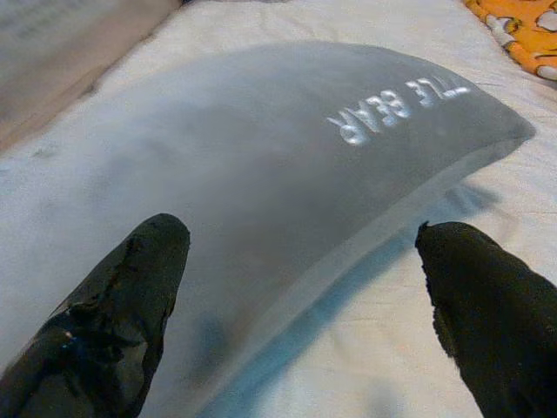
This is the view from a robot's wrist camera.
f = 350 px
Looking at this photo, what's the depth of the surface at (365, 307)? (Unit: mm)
267
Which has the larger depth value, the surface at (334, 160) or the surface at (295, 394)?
surface at (295, 394)
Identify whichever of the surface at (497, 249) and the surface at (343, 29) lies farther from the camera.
surface at (343, 29)
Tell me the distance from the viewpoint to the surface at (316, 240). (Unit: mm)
182
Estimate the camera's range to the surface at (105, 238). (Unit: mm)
150
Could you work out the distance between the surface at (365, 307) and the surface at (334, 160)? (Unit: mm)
132
